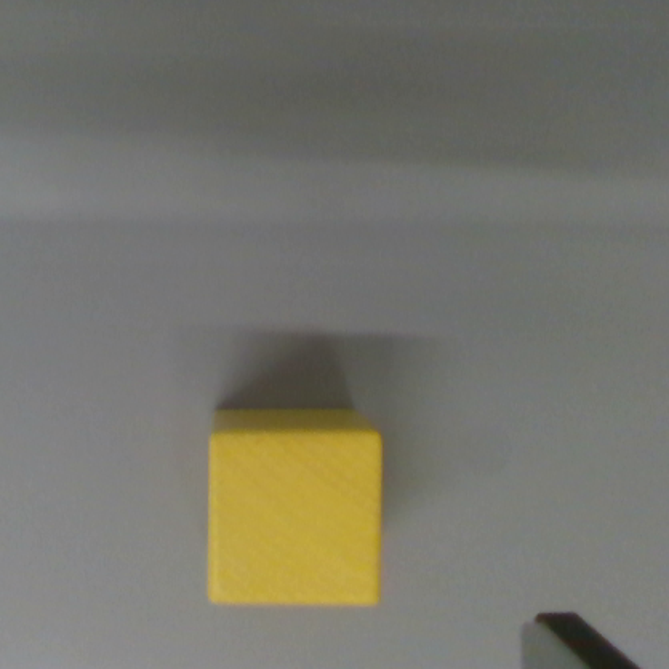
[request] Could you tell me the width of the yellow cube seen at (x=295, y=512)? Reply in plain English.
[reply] Just about 44 millimeters.
